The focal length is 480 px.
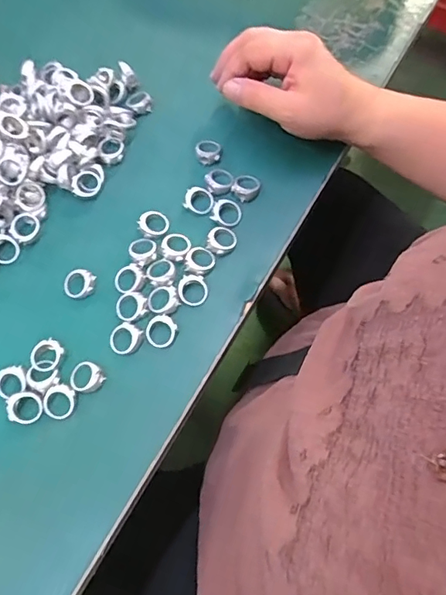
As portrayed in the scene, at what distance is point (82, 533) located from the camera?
308 millimetres

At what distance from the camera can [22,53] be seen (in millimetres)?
466

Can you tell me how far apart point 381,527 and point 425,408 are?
0.048m

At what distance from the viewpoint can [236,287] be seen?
35.8cm

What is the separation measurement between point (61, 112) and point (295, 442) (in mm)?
317

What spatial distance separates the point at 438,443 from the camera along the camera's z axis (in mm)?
173

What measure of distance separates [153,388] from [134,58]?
0.306 metres

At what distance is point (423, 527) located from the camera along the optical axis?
0.164 meters

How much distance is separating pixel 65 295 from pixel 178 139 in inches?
6.48

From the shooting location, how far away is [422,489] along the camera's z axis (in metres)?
0.170

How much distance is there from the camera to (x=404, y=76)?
1.341m

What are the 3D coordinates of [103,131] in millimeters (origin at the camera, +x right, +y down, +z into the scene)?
(-100, -139, 403)

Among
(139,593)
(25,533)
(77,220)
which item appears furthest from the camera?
(139,593)

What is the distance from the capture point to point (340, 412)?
0.750ft

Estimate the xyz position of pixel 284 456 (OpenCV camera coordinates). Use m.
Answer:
(0.034, 0.087, 0.258)

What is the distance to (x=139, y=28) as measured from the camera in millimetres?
461

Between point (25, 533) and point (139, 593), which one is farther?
point (139, 593)

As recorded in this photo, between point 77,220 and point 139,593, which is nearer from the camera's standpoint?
point 77,220

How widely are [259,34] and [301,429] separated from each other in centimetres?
29.3

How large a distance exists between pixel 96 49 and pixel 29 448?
0.359 meters

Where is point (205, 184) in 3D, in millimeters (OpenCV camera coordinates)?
(-14, -92, 389)

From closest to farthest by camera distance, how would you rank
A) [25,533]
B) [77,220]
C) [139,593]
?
[25,533]
[77,220]
[139,593]
